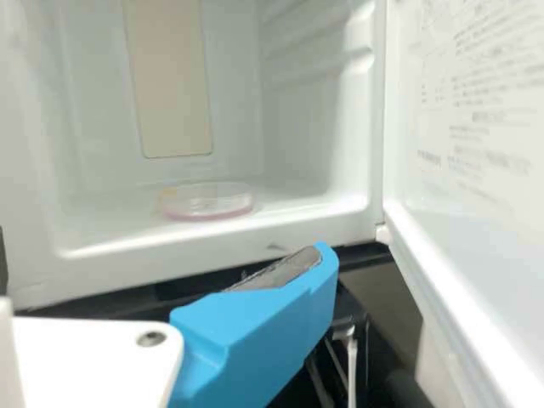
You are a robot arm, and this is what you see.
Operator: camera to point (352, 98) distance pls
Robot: 36.5 cm.
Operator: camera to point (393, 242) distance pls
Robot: 33.5 cm.
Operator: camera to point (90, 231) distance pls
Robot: 33.1 cm.
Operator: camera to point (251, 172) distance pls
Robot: 57.7 cm.
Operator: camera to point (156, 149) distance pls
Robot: 52.4 cm.
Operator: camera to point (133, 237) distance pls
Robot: 30.8 cm.
